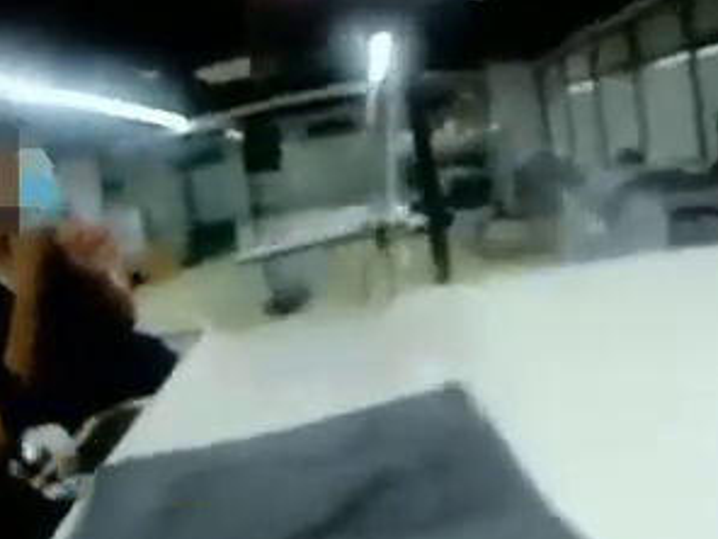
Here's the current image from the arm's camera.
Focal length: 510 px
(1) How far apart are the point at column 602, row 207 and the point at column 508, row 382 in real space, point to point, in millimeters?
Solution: 2190
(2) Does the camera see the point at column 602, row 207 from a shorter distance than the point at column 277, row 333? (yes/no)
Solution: No.
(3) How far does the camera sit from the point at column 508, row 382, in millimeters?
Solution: 434
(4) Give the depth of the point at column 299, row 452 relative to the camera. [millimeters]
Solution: 377
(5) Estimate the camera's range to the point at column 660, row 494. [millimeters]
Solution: 240
